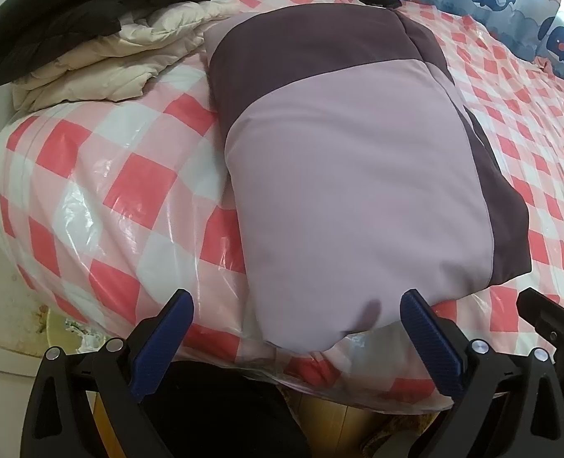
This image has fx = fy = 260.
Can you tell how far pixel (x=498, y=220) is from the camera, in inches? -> 6.0
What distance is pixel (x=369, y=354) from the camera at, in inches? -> 8.1
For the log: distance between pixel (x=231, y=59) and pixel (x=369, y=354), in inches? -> 12.7
